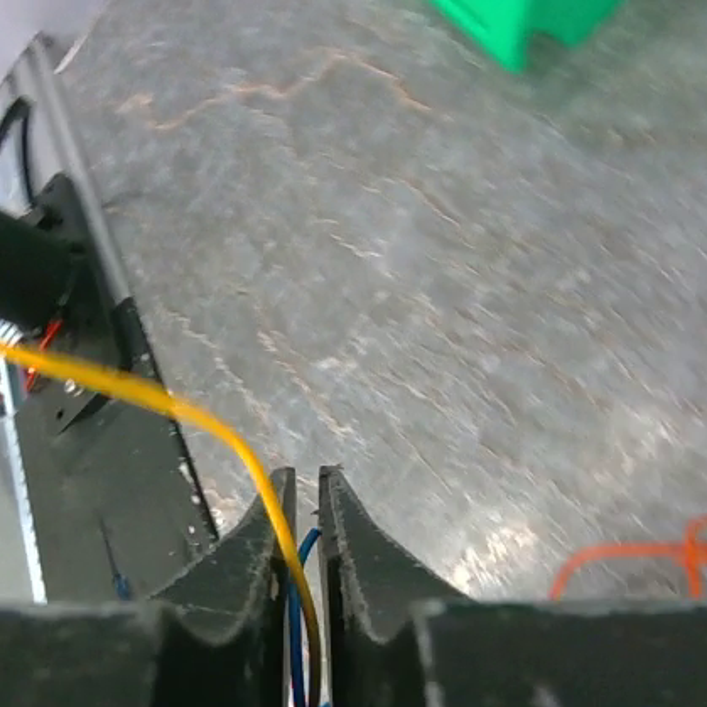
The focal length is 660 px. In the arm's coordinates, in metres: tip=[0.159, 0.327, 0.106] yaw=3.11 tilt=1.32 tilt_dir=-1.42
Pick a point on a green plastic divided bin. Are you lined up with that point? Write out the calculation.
Green plastic divided bin: at (503, 26)
Going straight down, the gripper lands at: (471, 543)
Error right in the image ≈ 0.049 m
Error up in the image ≈ 0.163 m
Image right, in the arm's axes = (cos(yaw), sin(yaw)) = (cos(3.11), sin(3.11)) = (-1.000, 0.032)
Image up, in the arm's axes = (-sin(yaw), cos(yaw)) = (-0.032, -1.000)
Move = error right * image right + error up * image up = 0.049 * (-1.000, 0.032) + 0.163 * (-0.032, -1.000) = (-0.054, -0.161) m
Goal = tip + move = (0.159, 0.327) + (-0.054, -0.161) = (0.105, 0.166) m
Distance to move = sqrt((-0.054)^2 + (-0.161)^2) = 0.170 m
Lined up (within 0.02 m)? 0.170 >= 0.02, so no
